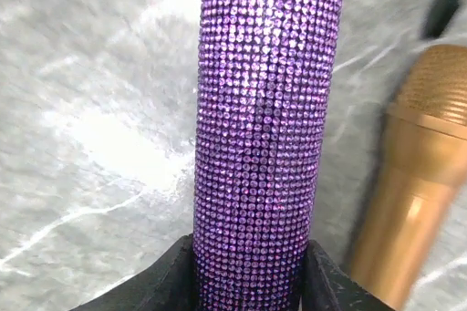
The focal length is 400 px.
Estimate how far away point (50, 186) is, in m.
0.195
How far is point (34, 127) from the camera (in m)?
0.186
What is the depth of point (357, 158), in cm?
20.5
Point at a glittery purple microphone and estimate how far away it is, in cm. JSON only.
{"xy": [269, 16], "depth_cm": 9.7}
